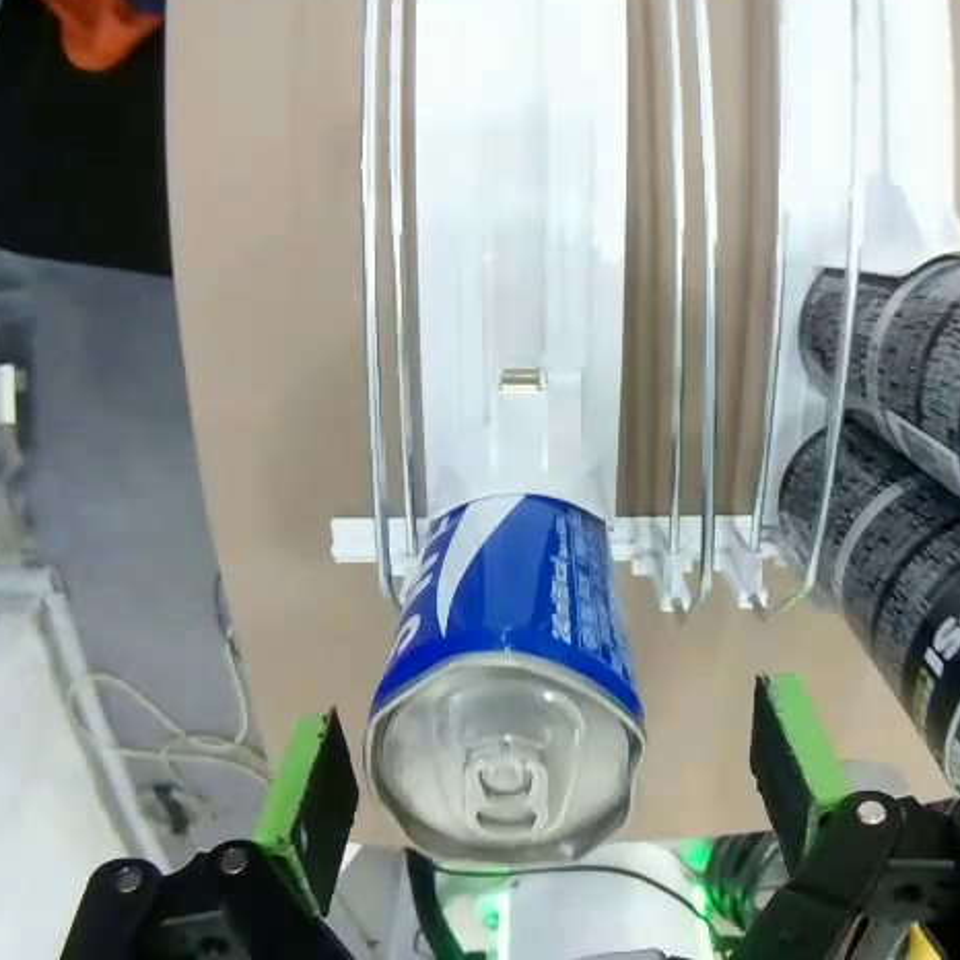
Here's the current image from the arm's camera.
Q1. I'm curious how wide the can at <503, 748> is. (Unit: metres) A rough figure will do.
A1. about 0.04 metres

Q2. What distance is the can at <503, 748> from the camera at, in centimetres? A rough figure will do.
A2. about 12 centimetres

